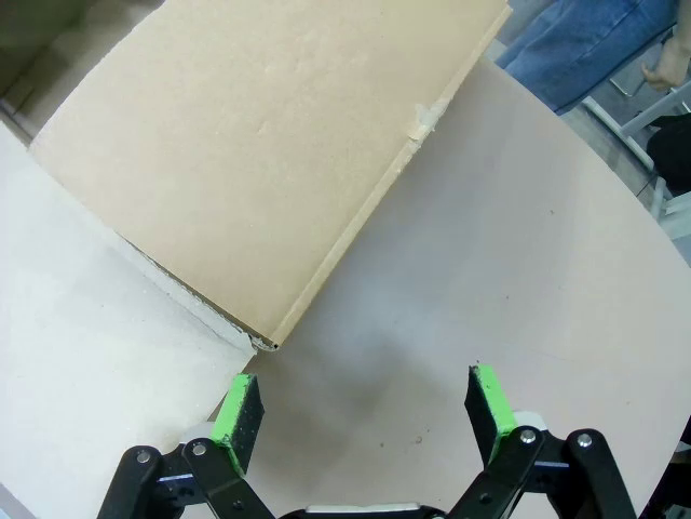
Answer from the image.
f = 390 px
**I want to know how far point [147, 281] is from the camera.
(A) 0.967 m (B) 0.276 m (C) 0.516 m (D) 0.147 m**
(D) 0.147 m

**What is the direct line distance between point [596, 255] and point [147, 281]?
(A) 0.334 m (B) 2.621 m (C) 0.663 m (D) 1.319 m**
(A) 0.334 m

**Any idea how far point [243, 400] is from point [57, 149]?
(A) 0.110 m (B) 0.059 m**
(A) 0.110 m

**How far does point [243, 400] lie from the point of view of this shot?
(A) 0.121 m (B) 0.215 m**
(A) 0.121 m

**Distance of point [412, 133] from the lens?
(A) 0.165 m (B) 0.083 m (C) 0.021 m (D) 0.042 m**
(A) 0.165 m

